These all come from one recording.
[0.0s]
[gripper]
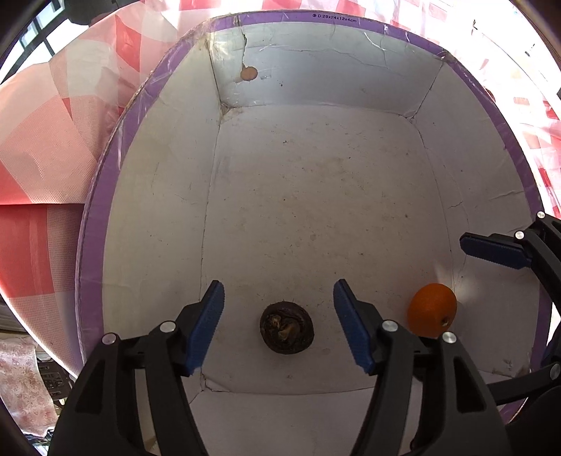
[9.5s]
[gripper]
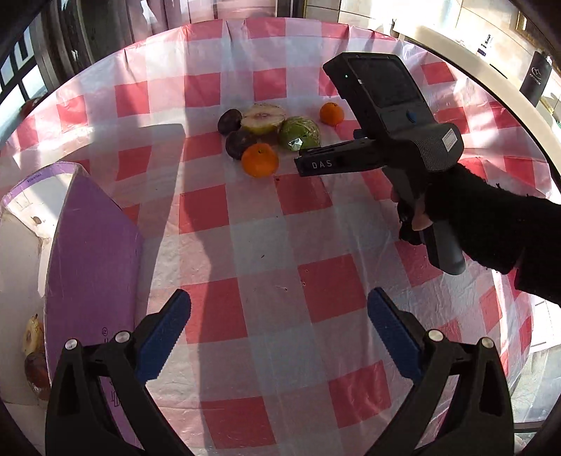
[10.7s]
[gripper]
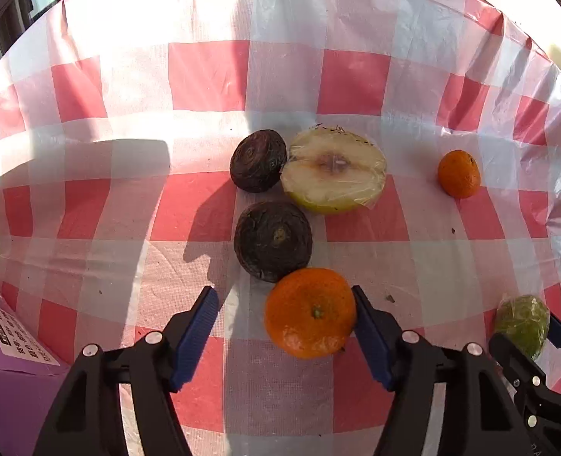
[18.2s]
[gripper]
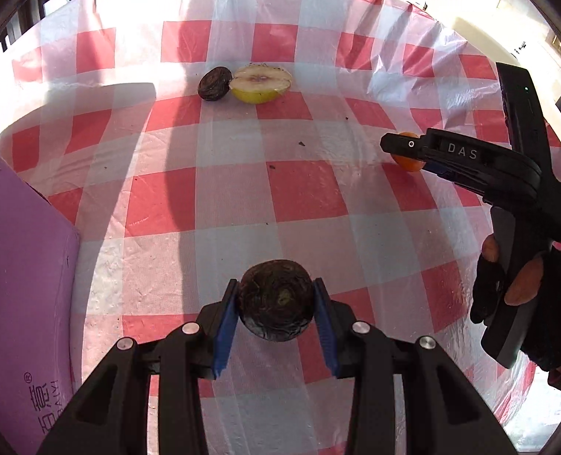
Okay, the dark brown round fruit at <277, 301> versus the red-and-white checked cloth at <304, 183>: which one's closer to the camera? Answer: The dark brown round fruit is closest.
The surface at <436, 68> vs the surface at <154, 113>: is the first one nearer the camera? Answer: No
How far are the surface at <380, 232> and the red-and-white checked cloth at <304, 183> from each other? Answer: Somewhere around 0.073 m.
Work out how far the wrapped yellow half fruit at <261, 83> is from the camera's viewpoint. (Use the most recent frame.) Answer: It's roughly 0.187 m from the lens.
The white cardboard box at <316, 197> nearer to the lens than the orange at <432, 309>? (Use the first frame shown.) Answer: No
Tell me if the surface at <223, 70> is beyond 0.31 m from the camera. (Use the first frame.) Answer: No
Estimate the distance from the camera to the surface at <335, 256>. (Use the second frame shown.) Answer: Estimated at 0.206 m.
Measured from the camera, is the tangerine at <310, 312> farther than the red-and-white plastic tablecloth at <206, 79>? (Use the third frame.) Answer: No
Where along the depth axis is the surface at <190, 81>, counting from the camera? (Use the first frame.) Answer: 0.126 m, roughly.
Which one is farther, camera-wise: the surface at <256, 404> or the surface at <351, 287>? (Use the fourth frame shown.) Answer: The surface at <351, 287> is deeper.
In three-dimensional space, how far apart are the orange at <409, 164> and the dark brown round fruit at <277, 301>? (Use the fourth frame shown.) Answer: My estimate is 0.164 m.
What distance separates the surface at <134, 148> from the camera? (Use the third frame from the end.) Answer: Roughly 0.262 m from the viewpoint.
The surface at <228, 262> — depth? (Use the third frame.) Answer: About 0.133 m.
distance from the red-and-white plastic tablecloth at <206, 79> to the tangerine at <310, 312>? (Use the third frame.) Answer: I'd say 0.154 m.
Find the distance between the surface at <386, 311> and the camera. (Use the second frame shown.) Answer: Estimated at 0.084 m.
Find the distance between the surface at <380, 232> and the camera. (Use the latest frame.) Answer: 0.169 m.
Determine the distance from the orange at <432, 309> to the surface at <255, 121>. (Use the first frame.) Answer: About 0.241 m, straight-line.
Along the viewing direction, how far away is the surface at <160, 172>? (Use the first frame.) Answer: The camera is 0.114 m from the surface at <160, 172>.
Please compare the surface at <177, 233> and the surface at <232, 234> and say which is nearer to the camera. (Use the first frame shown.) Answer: I'd say the surface at <177, 233>.
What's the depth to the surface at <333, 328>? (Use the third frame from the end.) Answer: Roughly 0.174 m.
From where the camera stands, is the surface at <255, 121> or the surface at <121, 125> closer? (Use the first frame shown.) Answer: The surface at <121, 125> is the nearer one.
